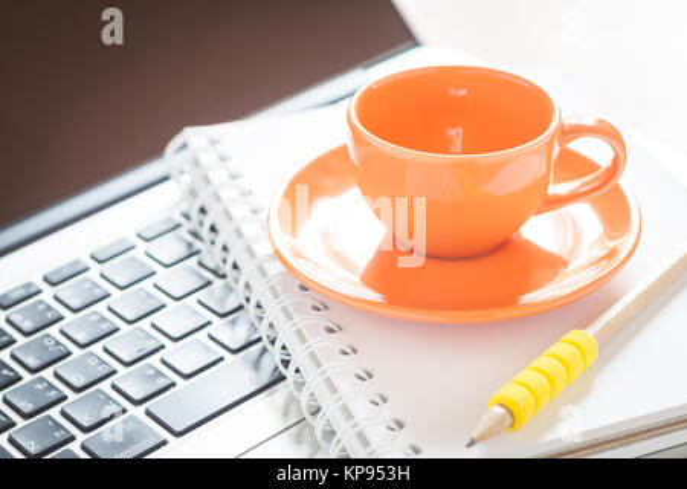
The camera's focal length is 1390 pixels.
### What distance is the yellow ribbed pencil grip seen at (547,376) from the camera at? [cm] No need to be exact.
47 cm

### Does the notebook spiral binding seen at (263,317) sit beyond the 100 cm mark from the camera?
no

### Can you tell me which is farther away, the orange cup handle seen at (596,178) or the spot at (86,45)?
the spot at (86,45)

### What's the distance to the orange saucer seen at (441,281) from the camera position? [cm] No need to be exact.
51 cm

### How far is the keyboard key seen at (216,391) from where the picture was taken? [cm] No need to be exact.
50 cm

### i need the depth for the spot at (144,341)
[cm] No need to be exact.
52 cm

### Out of the spot at (484,213) and the spot at (14,84), which is closer in?
the spot at (484,213)

